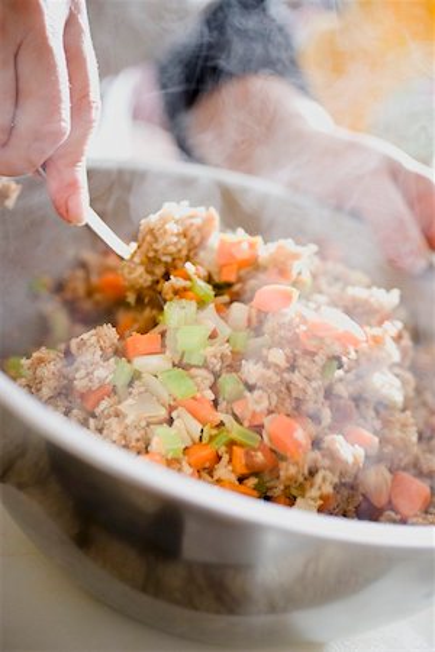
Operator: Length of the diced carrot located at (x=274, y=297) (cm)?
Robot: About 2.2 centimetres.
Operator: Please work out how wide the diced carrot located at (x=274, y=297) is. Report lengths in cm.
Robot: About 1.3 centimetres.
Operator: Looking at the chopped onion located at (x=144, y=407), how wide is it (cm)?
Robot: About 1.1 centimetres.
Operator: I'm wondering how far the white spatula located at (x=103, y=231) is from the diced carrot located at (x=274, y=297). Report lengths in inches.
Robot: About 3.5 inches.
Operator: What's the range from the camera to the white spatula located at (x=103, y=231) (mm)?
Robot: About 571 millimetres.
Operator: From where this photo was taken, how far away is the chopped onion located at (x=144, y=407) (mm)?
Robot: About 514 millimetres.
